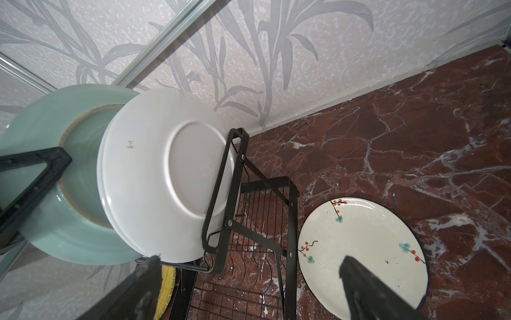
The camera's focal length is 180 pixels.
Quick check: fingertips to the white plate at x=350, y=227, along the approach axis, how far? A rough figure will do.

Roughly 8 inches

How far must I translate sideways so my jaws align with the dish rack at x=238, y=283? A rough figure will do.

1 inch to the left

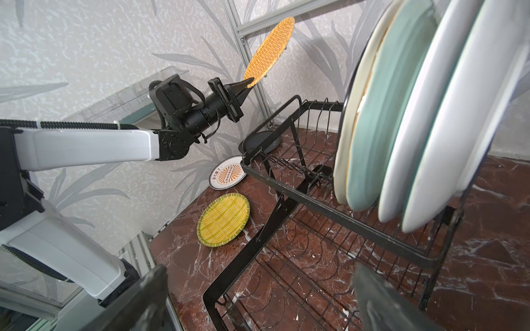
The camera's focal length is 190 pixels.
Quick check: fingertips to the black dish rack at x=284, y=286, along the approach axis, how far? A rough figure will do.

Roughly 7 inches

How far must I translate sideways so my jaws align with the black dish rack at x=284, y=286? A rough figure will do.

2 inches to the right

